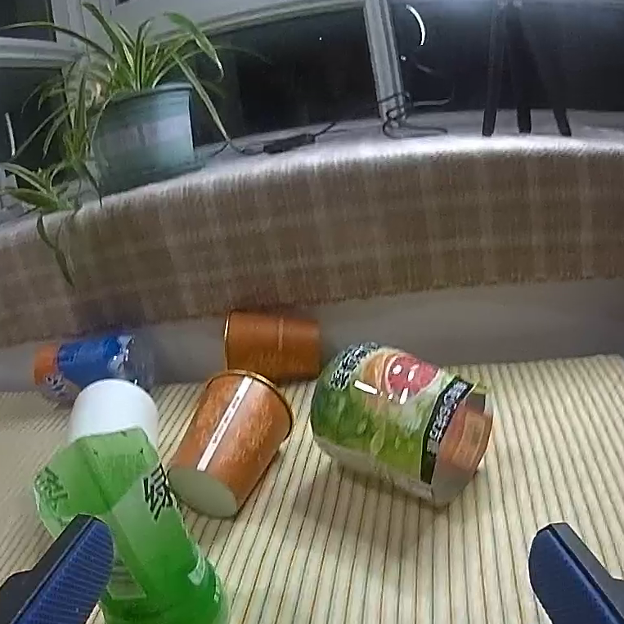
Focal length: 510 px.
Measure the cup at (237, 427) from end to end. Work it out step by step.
True span: about 10.4 cm
Edge pixels: (192, 509), (265, 378)
Apparent span = sqrt((265 - 192)^2 + (509 - 378)^2) = 150 px
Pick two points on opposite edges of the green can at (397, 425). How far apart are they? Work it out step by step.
True span: about 8.1 cm
Edge pixels: (374, 479), (425, 360)
Apparent span = sqrt((425 - 374)^2 + (479 - 360)^2) = 129 px
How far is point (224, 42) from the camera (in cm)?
102.5
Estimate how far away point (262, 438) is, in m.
0.339
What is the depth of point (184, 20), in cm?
38.5
